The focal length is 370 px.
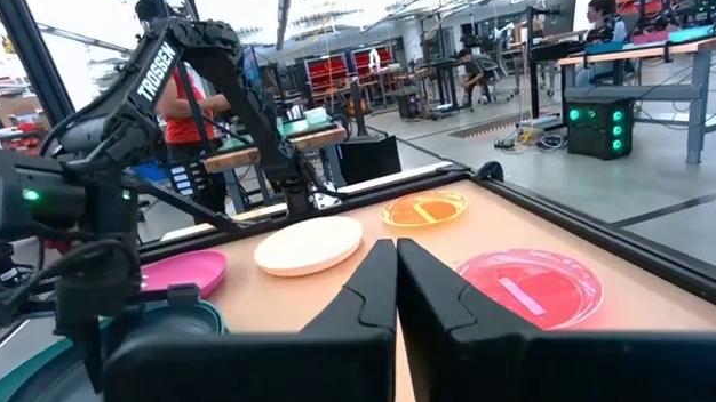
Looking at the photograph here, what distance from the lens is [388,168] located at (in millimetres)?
2837

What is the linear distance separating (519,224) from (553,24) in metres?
3.696

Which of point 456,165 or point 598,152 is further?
point 598,152

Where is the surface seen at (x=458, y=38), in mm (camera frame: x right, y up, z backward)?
(1327, 2160, -4878)

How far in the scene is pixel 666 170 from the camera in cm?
253.8

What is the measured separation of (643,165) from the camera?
2.703 metres

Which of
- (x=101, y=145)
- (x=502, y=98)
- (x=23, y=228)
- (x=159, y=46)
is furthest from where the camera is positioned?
(x=502, y=98)

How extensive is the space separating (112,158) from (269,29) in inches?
181.55

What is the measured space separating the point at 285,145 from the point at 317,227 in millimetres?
167

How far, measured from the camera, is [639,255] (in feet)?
1.353

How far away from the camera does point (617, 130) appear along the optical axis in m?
2.901

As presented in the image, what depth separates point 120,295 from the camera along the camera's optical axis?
0.325 m

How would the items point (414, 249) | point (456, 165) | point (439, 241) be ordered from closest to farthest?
point (414, 249) < point (439, 241) < point (456, 165)

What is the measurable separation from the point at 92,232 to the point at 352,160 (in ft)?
8.167

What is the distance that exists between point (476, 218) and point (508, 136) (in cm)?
353.9

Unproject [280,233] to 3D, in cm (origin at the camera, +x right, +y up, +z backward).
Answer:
(-14.6, -6.2, -70.2)

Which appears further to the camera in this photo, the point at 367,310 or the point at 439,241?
the point at 439,241

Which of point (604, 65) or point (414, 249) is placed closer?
point (414, 249)

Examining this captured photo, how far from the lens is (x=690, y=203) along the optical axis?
2060mm

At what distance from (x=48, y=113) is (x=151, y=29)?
396mm

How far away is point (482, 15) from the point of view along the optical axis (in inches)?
188.58

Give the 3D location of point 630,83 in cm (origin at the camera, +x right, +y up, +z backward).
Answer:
(230.4, 98.9, -308.9)

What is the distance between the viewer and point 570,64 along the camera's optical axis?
327.3 cm
